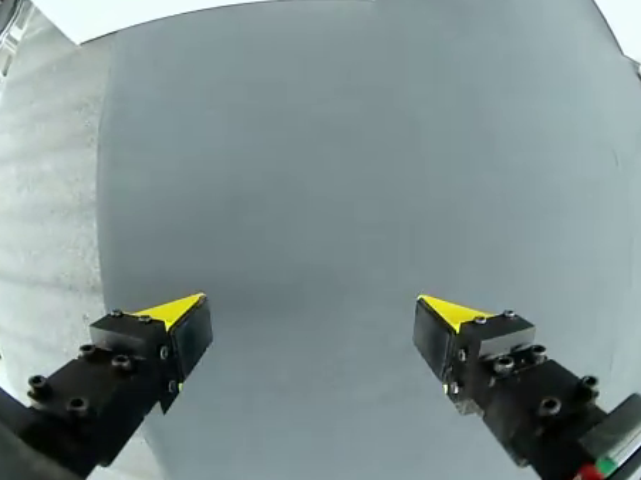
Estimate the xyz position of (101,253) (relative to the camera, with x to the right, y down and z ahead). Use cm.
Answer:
(-20.8, 2.1, 23.3)

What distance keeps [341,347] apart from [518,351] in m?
0.190

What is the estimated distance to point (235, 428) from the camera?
0.240 m

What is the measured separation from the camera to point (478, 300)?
252 mm

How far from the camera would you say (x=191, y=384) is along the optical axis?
0.238 m

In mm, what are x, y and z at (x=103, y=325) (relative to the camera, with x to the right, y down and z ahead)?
(-61, 27, 68)

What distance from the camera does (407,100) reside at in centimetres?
24.8

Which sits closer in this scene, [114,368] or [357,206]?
[114,368]

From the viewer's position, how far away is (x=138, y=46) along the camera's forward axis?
23.2 centimetres

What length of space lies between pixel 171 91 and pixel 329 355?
11.07 inches

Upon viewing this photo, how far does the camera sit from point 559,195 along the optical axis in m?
0.258

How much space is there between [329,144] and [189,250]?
149 mm

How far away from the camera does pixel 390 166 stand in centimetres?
24.7

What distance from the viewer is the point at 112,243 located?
23.4cm

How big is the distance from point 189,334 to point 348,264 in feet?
0.546

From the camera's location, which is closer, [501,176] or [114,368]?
[114,368]

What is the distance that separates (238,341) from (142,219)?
136 millimetres

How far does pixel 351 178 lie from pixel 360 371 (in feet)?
0.550

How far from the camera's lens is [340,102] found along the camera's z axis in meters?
0.245

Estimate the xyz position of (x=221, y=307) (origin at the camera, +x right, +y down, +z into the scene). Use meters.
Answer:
(-0.082, 0.058, 0.240)
